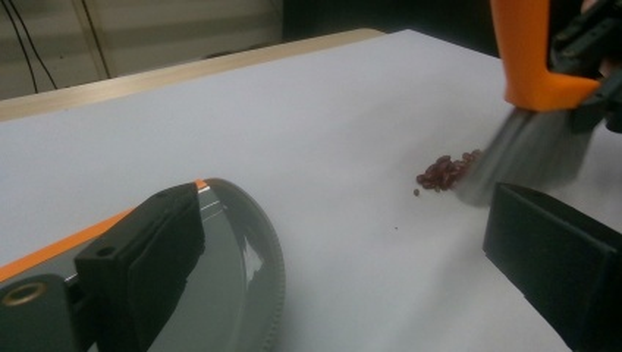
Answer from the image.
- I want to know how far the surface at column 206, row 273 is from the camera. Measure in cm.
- From the viewpoint of this photo, the surface at column 206, row 273 is 18.3 centimeters away.
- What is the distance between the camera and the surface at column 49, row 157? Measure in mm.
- The surface at column 49, row 157 appears at a camera distance of 250 millimeters.
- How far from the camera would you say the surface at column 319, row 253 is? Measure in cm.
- Looking through the camera, the surface at column 319, row 253 is about 20.3 centimeters away.
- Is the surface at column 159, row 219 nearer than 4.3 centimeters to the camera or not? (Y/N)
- N
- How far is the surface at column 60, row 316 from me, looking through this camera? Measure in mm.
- From where the picture was taken, the surface at column 60, row 316 is about 49 millimeters away.
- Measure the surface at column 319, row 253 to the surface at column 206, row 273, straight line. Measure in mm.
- A straight line from the surface at column 319, row 253 to the surface at column 206, row 273 would be 69 millimeters long.
